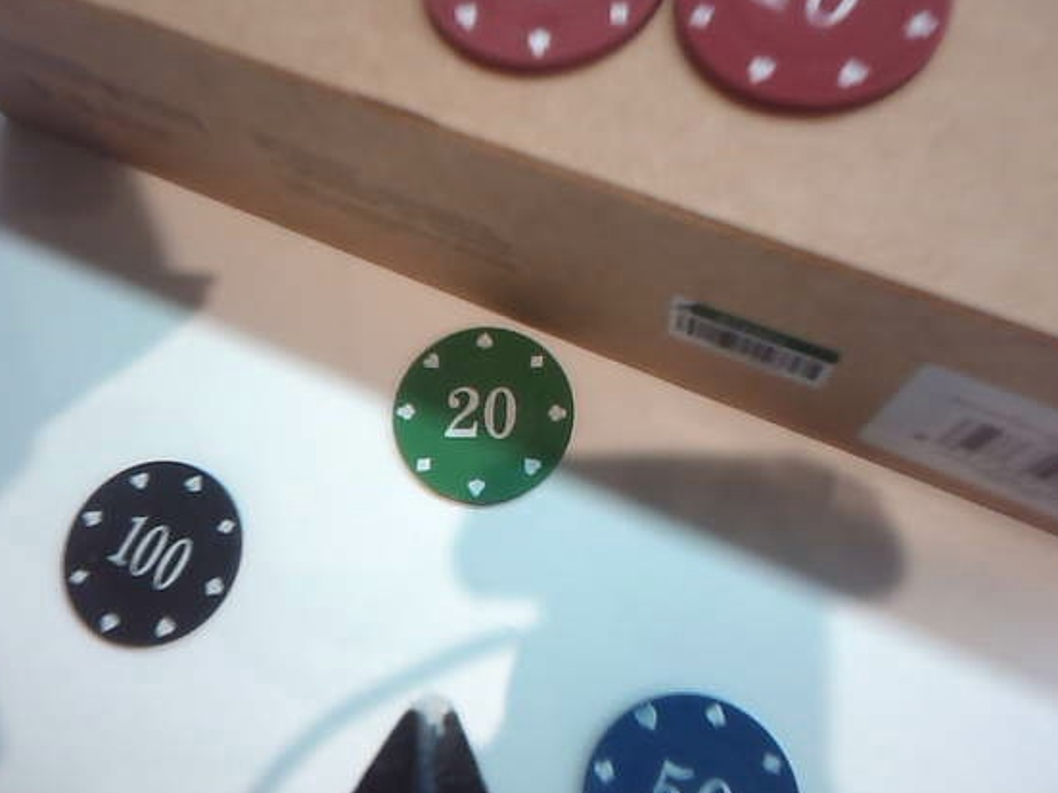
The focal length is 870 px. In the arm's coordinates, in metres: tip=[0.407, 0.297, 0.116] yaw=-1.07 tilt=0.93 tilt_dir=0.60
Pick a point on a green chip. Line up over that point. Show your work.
Green chip: at (485, 397)
Going straight down, the gripper lands at: (517, 714)
Offset right in the image ≈ -0.007 m
Offset up in the image ≈ 0.062 m
Image right, in the arm's axes = (cos(yaw), sin(yaw)) = (cos(-1.07), sin(-1.07)) = (0.480, -0.877)
Image up, in the arm's axes = (-sin(yaw), cos(yaw)) = (0.877, 0.480)
Move = offset right × image right + offset up × image up = -0.007 × (0.480, -0.877) + 0.062 × (0.877, 0.480) = (0.051, 0.036) m
Target = tip + move = (0.407, 0.297) + (0.051, 0.036) = (0.458, 0.333) m
Length of the move = √(0.051² + 0.036²) = 0.062 m
Already lined up (within 0.02 m)? 0.062 ≥ 0.02, so no
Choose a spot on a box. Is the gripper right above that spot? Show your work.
Box: at (876, 276)
Going straight down, the gripper lands at: (517, 714)
Offset right in the image ≈ 0.055 m
Offset up in the image ≈ 0.054 m
Image right, in the arm's axes = (cos(yaw), sin(yaw)) = (cos(-1.07), sin(-1.07)) = (0.480, -0.877)
Image up, in the arm's axes = (-sin(yaw), cos(yaw)) = (0.877, 0.480)
Move = offset right × image right + offset up × image up = 0.055 × (0.480, -0.877) + 0.054 × (0.877, 0.480) = (0.074, -0.022) m
Target = tip + move = (0.407, 0.297) + (0.074, -0.022) = (0.481, 0.275) m
Length of the move = √(0.074² + (-0.022)²) = 0.077 m
Lined up (within 0.02 m)? 0.077 ≥ 0.02, so no
